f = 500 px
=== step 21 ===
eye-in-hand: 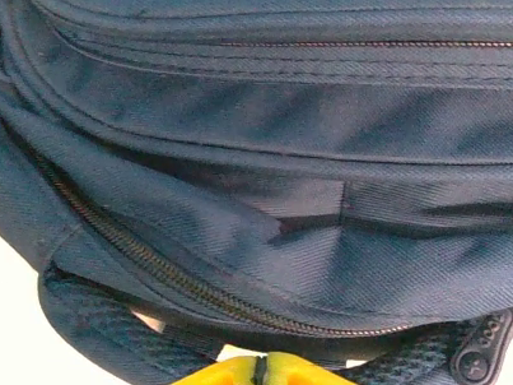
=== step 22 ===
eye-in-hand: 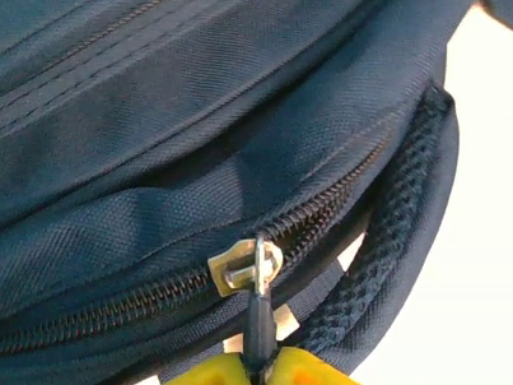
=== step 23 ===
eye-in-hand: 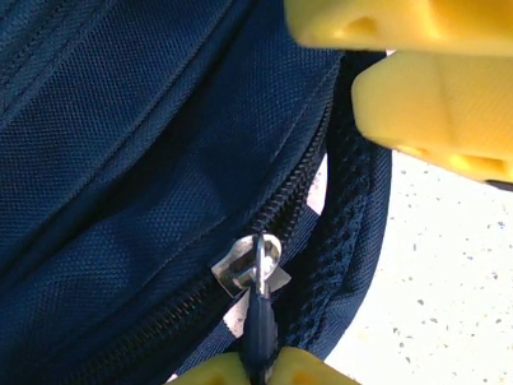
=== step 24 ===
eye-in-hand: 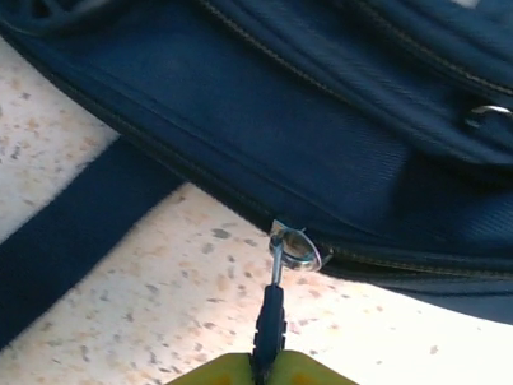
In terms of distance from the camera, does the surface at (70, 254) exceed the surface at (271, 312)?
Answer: Yes.
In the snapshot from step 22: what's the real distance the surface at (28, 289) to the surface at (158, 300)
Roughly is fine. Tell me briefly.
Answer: Estimated: 3 centimetres.
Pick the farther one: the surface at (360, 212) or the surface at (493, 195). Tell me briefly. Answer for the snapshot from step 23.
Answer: Farther: the surface at (493, 195)
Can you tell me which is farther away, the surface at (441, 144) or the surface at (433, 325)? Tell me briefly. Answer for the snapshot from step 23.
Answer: The surface at (433, 325) is further away.
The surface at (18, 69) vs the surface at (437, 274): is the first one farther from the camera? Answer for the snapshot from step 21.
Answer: Yes.
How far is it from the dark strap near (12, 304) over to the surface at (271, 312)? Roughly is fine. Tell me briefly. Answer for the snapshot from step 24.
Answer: They're about 9 centimetres apart.
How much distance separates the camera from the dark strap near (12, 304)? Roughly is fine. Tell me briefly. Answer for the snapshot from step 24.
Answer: The camera is 14 centimetres from the dark strap near (12, 304).
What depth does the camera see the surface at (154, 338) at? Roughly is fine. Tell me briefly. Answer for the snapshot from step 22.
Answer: It's 12 centimetres away.
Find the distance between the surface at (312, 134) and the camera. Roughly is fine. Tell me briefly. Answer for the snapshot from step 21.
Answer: Approximately 14 centimetres.
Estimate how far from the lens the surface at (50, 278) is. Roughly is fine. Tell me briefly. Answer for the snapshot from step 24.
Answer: Somewhere near 15 centimetres.
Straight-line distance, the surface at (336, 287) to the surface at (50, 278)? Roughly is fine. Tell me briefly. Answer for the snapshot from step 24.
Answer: Roughly 9 centimetres in a straight line.
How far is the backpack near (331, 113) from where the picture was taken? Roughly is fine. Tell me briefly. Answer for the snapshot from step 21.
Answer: Somewhere near 14 centimetres.
